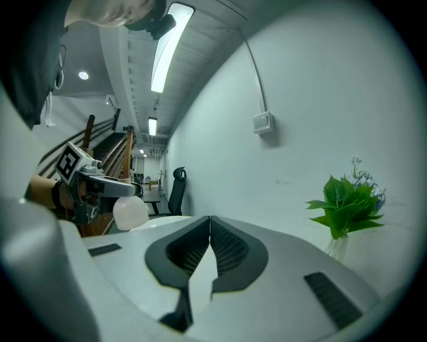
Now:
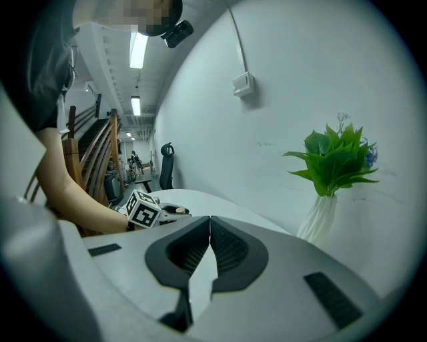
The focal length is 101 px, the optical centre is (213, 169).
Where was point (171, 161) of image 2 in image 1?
[183, 186]
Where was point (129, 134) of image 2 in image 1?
[141, 151]
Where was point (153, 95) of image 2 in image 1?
[169, 118]
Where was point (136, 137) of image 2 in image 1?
[148, 154]
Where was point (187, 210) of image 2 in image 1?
hidden
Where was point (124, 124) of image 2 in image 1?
[138, 141]
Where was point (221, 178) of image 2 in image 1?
[236, 210]
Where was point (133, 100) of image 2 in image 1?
[150, 121]
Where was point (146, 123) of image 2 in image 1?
[159, 143]
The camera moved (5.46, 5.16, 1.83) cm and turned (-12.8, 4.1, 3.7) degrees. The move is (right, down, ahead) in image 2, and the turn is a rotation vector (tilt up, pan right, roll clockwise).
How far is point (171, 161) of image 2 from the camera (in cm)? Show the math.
In image 1: (183, 186)
Lens distortion: small
Corrected for the turn = (183, 186) rotated by (12.8, -4.1, -3.7) degrees = (176, 166)
Shift in x = 176 - 171 = 5 px, too small to triangulate
Estimated depth ~ 107.9 cm
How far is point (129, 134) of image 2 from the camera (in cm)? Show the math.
In image 1: (141, 151)
Lens distortion: too large to triangulate
Estimated depth ~ 308.7 cm
